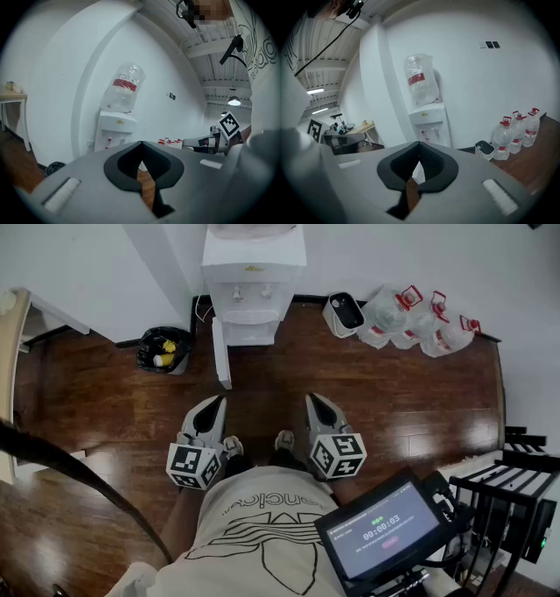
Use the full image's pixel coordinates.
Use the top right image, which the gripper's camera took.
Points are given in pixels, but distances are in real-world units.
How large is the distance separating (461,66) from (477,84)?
0.263m

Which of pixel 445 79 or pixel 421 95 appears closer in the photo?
pixel 421 95

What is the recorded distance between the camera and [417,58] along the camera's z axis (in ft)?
1.418

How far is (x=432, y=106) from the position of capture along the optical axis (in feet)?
1.687

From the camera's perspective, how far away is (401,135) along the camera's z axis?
770 mm

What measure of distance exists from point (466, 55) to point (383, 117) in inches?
48.17

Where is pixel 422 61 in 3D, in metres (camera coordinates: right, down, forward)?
(0.015, -0.376, 0.436)

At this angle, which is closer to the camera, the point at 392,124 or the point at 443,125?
the point at 443,125

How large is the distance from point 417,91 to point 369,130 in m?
1.834

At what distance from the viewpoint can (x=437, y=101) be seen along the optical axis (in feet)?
1.854

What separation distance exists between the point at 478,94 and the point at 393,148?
0.864 meters

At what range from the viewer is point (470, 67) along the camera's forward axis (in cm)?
52.9

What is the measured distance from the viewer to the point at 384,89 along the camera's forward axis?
673 millimetres

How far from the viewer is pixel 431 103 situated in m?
0.558

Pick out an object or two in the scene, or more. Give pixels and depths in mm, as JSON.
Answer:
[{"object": "dispenser", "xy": [428, 119], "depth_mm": 496}]

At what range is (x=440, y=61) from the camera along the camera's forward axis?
0.620m

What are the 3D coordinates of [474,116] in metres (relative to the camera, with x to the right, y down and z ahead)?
(0.640, 0.074, 0.648)

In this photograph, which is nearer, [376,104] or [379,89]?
[379,89]
